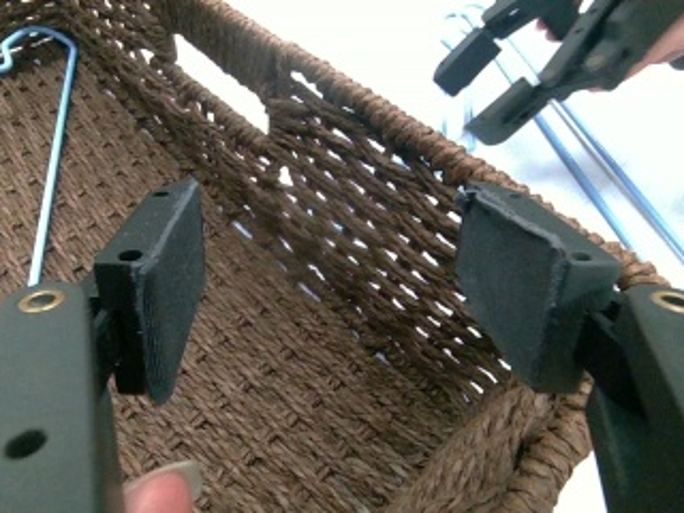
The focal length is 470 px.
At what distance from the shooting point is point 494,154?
33.3cm

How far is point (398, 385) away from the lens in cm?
22.0

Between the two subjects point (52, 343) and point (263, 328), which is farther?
point (263, 328)

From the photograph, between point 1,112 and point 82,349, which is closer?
point 82,349

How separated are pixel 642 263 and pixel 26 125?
1.063ft

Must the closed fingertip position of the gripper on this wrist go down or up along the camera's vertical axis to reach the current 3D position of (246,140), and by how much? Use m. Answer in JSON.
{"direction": "up", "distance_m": 0.051}

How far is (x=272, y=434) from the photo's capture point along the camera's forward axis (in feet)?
0.645

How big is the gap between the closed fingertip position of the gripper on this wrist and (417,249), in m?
0.078

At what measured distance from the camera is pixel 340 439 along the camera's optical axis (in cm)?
20.1

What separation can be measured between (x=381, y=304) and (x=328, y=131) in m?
0.079

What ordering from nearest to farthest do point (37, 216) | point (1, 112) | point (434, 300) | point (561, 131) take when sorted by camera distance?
point (434, 300), point (37, 216), point (1, 112), point (561, 131)

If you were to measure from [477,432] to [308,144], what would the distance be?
12.4 cm

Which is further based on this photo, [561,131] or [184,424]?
[561,131]

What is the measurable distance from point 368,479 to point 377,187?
0.120 meters

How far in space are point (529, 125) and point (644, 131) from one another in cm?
9.3

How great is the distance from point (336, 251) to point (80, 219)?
0.146 m

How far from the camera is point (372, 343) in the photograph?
0.753 ft

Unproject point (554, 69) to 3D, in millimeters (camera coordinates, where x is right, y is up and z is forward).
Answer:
(105, 93, 240)

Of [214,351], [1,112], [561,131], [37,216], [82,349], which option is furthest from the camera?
[561,131]

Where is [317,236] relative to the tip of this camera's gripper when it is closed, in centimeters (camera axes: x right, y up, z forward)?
(-0.7, 0.5, 10.4)

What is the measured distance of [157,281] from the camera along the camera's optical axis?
77 millimetres

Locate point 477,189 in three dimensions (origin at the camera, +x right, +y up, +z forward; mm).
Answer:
(31, 15, 109)

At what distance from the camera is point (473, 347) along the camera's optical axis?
0.605 feet

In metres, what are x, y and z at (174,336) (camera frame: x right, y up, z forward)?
(-0.033, -0.016, 0.087)

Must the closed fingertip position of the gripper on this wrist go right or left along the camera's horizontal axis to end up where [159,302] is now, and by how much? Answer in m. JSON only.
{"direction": "left", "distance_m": 0.027}

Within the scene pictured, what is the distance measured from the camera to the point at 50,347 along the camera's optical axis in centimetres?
6.1

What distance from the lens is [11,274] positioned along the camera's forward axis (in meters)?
0.217
